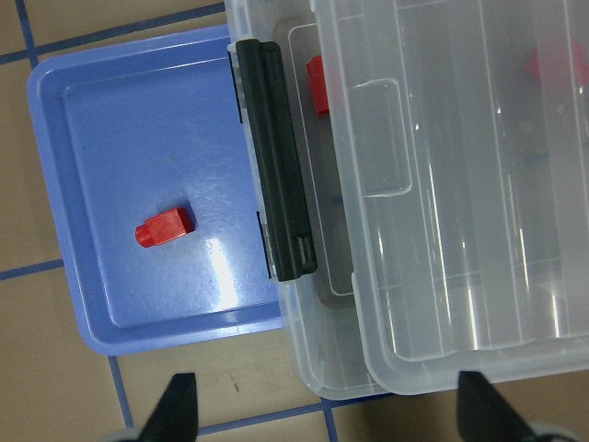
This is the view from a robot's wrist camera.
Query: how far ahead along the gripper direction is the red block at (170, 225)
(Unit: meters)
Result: approximately 0.313 m
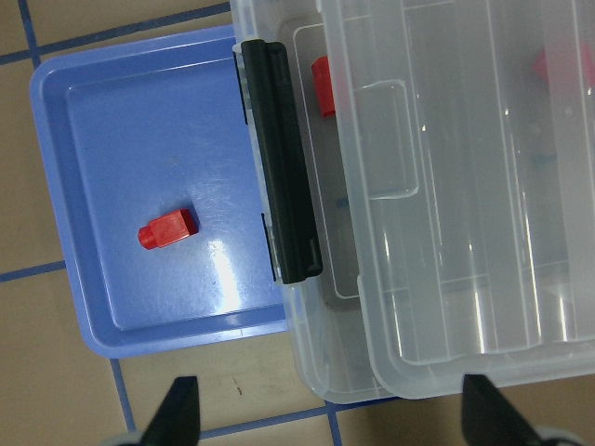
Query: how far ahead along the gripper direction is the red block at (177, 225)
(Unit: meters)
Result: approximately 0.313 m
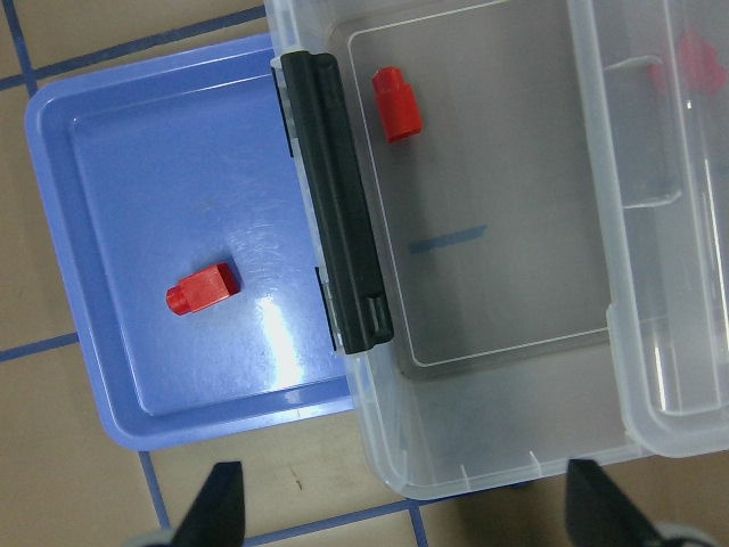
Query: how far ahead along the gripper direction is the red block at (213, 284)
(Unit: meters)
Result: approximately 0.309 m
